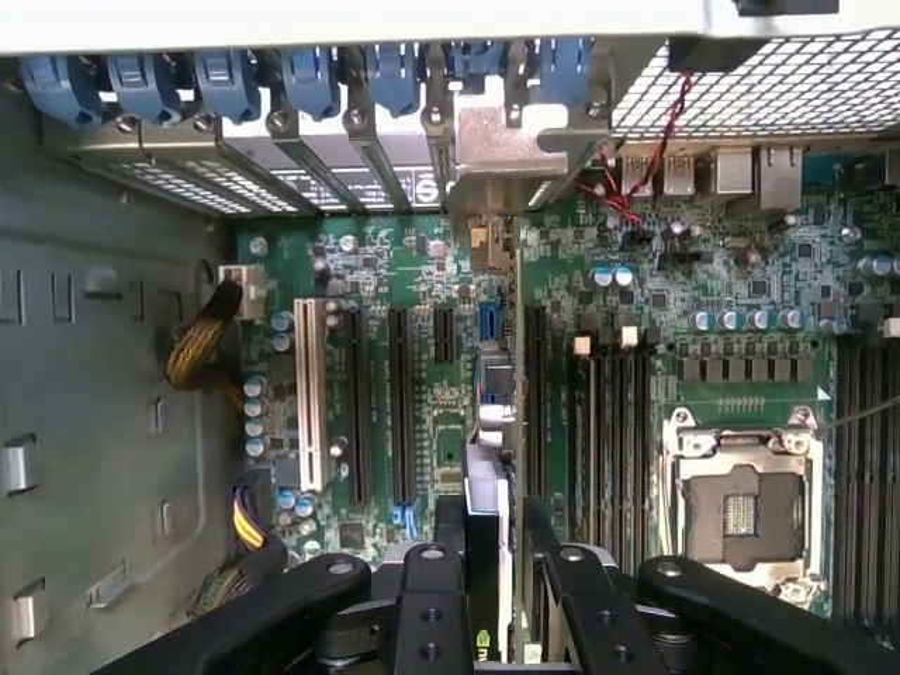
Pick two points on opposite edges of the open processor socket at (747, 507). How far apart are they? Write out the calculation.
Real size ≈ 7.4 cm
Opposite edges: (663, 507), (821, 507)
Size in pixels = 821 − 663 = 158 px
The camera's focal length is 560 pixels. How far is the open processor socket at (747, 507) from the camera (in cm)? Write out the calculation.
Depth = focal length × real size / size in pixels = 560 × 7.4 / 158 = 26.2 cm
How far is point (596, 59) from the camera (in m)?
0.139
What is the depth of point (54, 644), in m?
0.150
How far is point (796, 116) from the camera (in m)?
0.190
